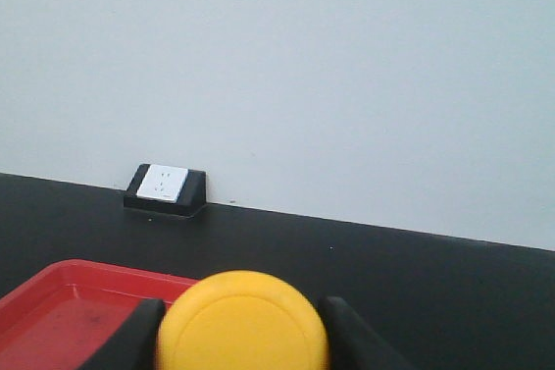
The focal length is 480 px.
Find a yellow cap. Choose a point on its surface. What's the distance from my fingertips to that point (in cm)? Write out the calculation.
Where the fingertips would meet: at (239, 334), depth ≈ 12.0 cm
Yellow cap: at (242, 355), depth ≈ 10.4 cm
Ahead = object depth - fingertip depth = 10.4 - 12.0 = -1.6 cm
Right of the fingertips ≈ 0.1 cm
Down from the fingertips ≈ 0.0 cm
Distance = √(ahead² + right² + down²) = √((-1.6)² + 0.1² + 0.0²) = 1.6 cm
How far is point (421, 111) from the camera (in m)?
0.843
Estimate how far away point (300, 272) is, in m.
0.763
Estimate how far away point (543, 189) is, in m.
0.836
